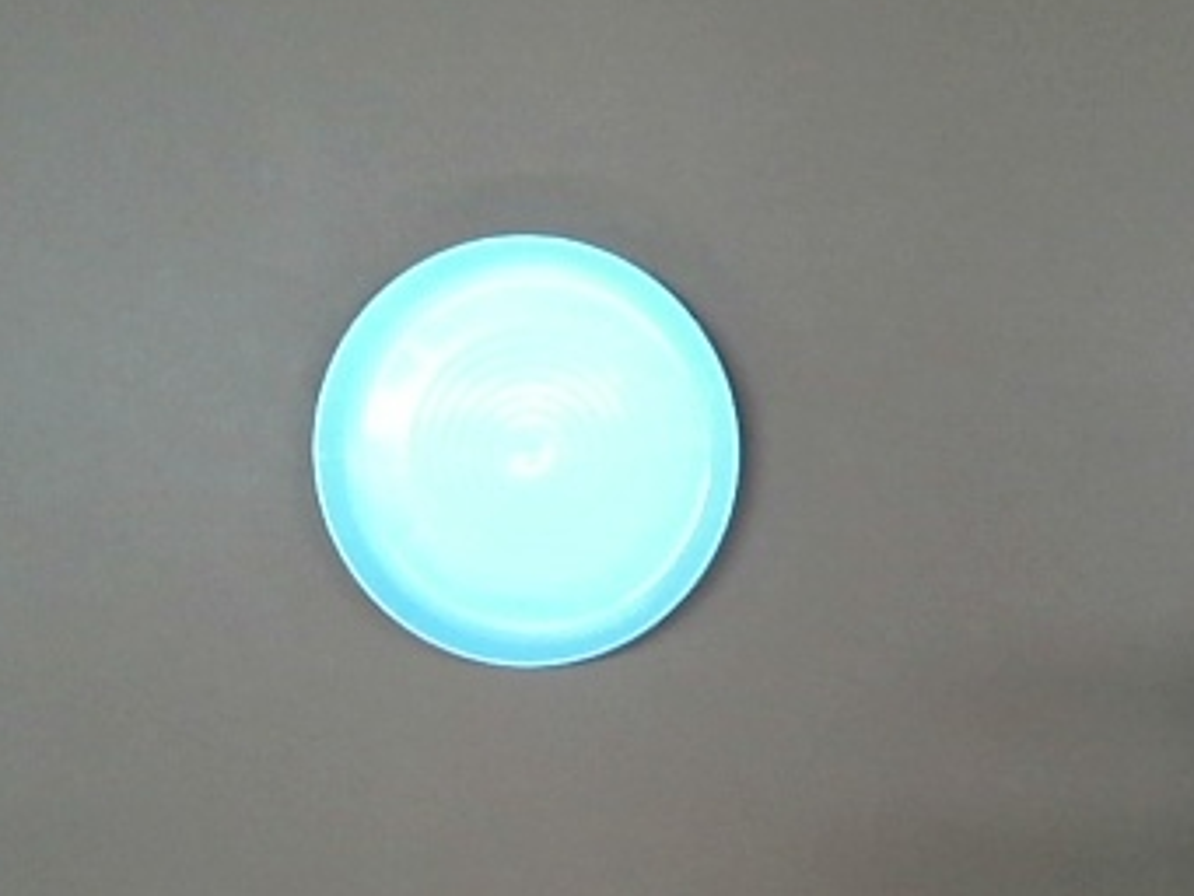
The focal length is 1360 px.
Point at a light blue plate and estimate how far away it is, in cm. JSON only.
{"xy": [526, 428], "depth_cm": 59.8}
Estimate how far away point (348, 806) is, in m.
0.624
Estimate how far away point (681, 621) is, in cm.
61.0
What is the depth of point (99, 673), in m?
0.621
